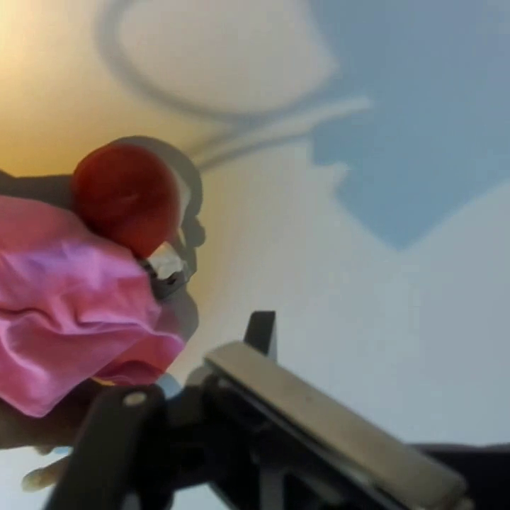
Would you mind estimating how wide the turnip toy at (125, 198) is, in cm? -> 7.8 centimetres
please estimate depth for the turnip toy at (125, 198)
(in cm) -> 34.2 centimetres
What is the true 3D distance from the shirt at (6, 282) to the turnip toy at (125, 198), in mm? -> 98 millimetres
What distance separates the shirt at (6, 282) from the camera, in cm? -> 34.6 centimetres
